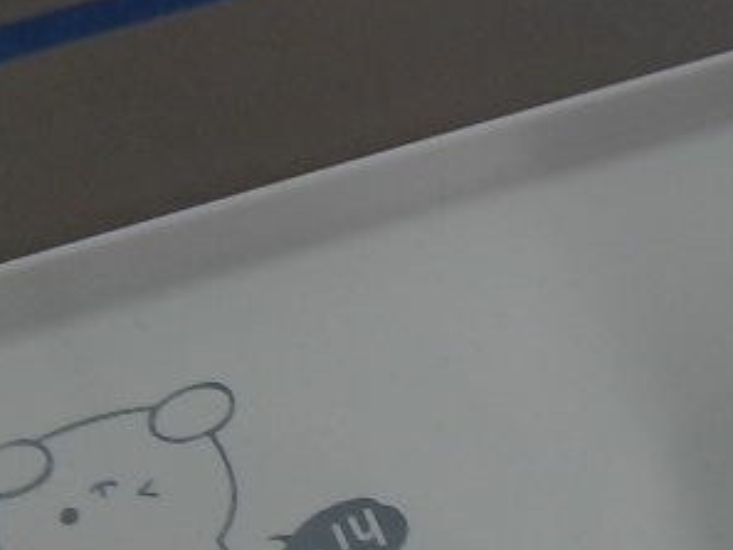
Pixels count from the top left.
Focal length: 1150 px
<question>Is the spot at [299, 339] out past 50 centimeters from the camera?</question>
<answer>No.</answer>
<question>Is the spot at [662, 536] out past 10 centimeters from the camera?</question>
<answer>Yes.</answer>
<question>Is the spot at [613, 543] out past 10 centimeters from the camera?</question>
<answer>Yes.</answer>
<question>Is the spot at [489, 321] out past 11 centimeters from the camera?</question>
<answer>Yes.</answer>
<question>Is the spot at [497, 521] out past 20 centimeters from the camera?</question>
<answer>Yes.</answer>
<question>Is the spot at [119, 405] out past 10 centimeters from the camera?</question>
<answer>Yes.</answer>
